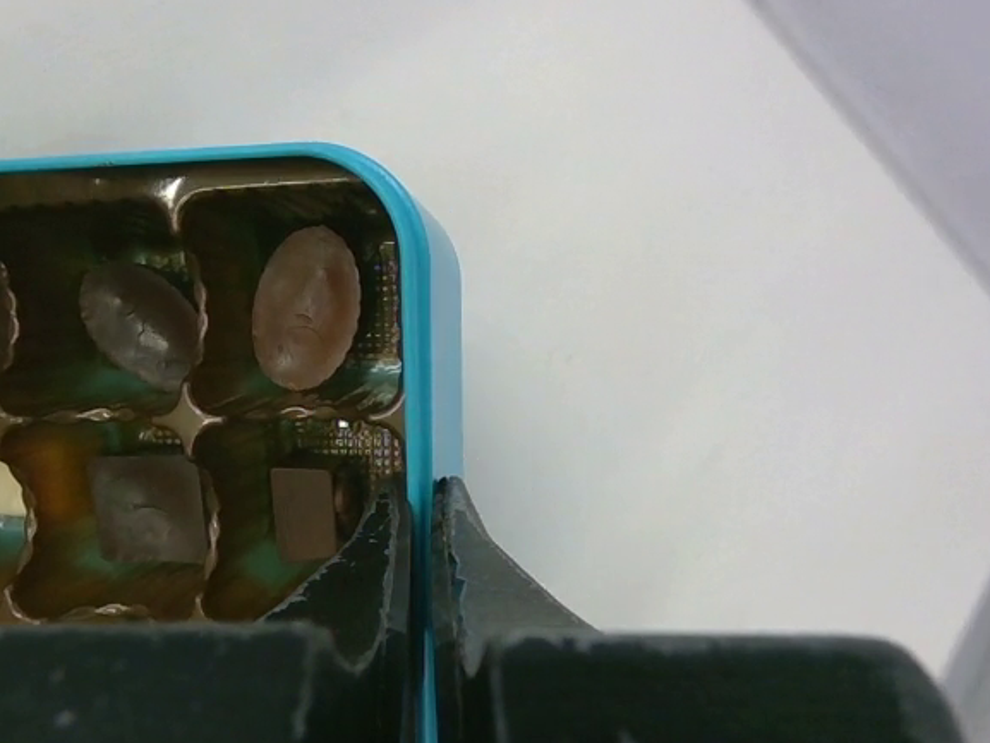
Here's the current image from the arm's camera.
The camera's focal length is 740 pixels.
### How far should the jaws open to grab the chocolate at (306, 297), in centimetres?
It's about 2.5 cm across.

